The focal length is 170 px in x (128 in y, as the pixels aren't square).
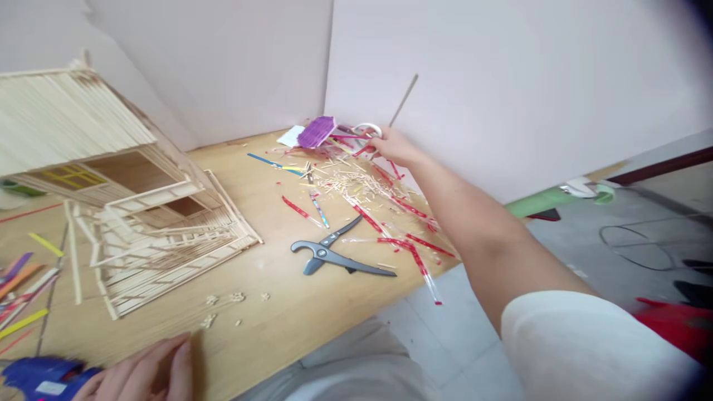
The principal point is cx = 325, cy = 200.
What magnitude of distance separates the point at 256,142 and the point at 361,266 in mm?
519

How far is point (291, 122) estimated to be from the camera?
588 millimetres

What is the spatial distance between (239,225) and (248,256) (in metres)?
0.083

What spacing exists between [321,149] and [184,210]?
398mm

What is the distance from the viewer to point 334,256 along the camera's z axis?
1.035 ft

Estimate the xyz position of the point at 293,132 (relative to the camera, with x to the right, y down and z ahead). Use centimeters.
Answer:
(-10.3, -28.7, 55.7)

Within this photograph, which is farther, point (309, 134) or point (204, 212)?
point (309, 134)

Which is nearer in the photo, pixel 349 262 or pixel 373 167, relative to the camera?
pixel 349 262

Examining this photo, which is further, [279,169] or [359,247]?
[279,169]

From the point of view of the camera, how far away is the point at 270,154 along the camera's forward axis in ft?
1.639

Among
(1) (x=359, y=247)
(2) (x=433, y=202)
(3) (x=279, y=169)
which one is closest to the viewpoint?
(2) (x=433, y=202)

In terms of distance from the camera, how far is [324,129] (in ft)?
1.470

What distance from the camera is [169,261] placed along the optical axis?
10.86 inches

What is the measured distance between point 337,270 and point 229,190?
336 millimetres

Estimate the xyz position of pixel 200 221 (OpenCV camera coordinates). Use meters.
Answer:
(-0.259, 0.059, 0.360)

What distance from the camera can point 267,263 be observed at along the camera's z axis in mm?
317

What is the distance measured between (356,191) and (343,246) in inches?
6.94

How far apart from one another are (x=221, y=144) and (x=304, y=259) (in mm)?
482

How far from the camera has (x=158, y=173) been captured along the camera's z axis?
0.303 m

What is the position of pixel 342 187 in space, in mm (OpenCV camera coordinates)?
(42, -40, 434)

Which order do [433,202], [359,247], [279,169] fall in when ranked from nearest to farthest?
[433,202]
[359,247]
[279,169]

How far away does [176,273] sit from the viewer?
0.976ft

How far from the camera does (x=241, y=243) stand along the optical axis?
1.076 ft
